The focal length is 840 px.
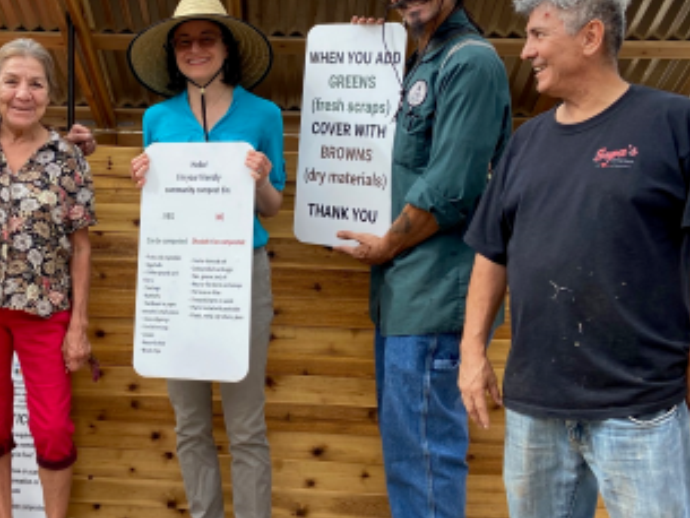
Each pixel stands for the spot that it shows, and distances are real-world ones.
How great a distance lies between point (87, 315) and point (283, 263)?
899 millimetres

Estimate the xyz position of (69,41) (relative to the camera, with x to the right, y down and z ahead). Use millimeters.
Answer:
(-1448, -1143, 4224)

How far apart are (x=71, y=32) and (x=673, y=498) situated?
341cm

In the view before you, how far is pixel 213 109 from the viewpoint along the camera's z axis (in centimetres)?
330

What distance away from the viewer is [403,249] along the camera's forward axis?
10.2 ft

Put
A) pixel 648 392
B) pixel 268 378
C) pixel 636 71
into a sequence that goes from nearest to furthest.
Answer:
pixel 648 392, pixel 268 378, pixel 636 71

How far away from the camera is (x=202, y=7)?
10.5 ft

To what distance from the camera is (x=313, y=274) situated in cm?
381

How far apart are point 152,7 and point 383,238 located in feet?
6.91

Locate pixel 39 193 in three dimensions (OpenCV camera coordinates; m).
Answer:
(-1.17, -0.25, 3.11)

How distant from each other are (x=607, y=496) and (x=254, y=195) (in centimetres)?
154

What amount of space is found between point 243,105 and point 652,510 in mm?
1937

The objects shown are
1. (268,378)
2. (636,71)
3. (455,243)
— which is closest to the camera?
(455,243)

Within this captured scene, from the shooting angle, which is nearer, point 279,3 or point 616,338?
point 616,338

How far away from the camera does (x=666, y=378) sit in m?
2.37

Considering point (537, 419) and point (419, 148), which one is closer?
point (537, 419)

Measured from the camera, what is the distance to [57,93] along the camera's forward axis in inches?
191

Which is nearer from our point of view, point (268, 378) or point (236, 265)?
point (236, 265)

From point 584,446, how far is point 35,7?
3458 mm

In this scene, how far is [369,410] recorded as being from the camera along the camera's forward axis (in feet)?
12.9

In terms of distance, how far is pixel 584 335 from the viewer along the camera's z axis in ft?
7.82

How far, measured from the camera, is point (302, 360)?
12.7 ft

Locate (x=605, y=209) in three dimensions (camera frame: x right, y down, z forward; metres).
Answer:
(0.67, -0.14, 2.32)
